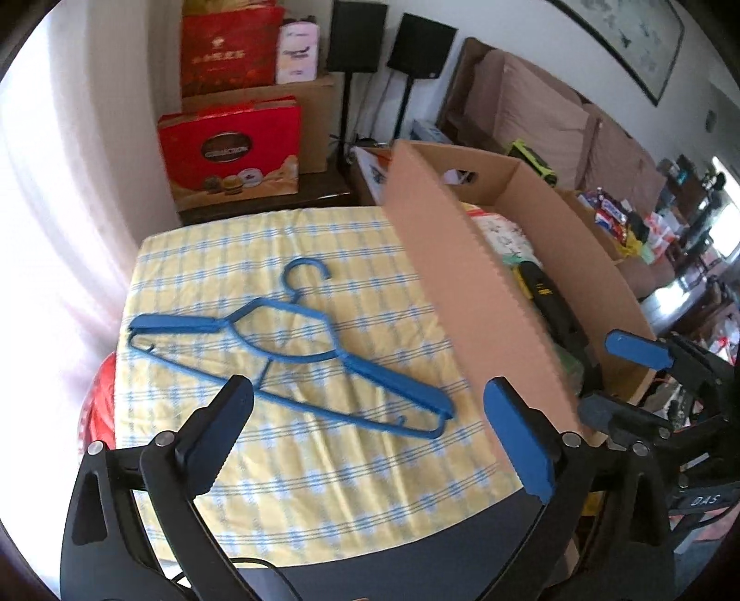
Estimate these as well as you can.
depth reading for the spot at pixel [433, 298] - 321 millimeters
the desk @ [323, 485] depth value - 201 millimeters
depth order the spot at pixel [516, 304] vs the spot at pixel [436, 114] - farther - The spot at pixel [436, 114]
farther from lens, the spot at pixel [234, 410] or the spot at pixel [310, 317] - The spot at pixel [310, 317]
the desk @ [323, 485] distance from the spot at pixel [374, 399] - 92 millimeters
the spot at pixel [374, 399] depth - 254 millimeters
